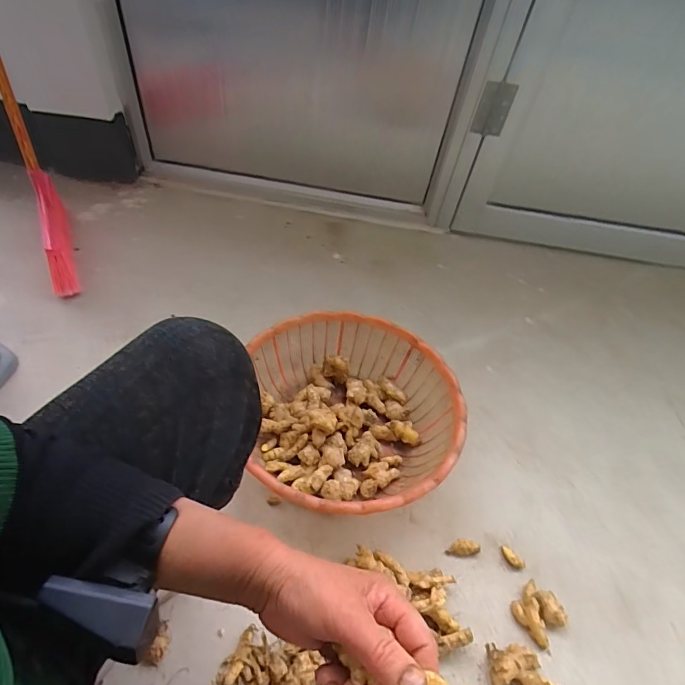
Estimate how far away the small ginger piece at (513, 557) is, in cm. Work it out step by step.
Endpoints: (500, 547), (522, 569)
Actual size ≈ 4.6 cm
Size in pixels = √((522 − 500)² + (569 − 547)²) = 31 px
Focal length ≈ 430 px
Depth = focal length × actual size ÷ size in pixels = 430 × 4.6 ÷ 31 = 63.8 cm
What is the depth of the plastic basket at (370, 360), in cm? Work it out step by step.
Endpoints: (251, 455), (460, 455)
Actual size ≈ 33.6 cm
Size in pixels = 460 − 251 = 209 px
Depth = focal length × actual size ÷ size in pixels = 430 × 33.6 ÷ 209 = 69.1 cm
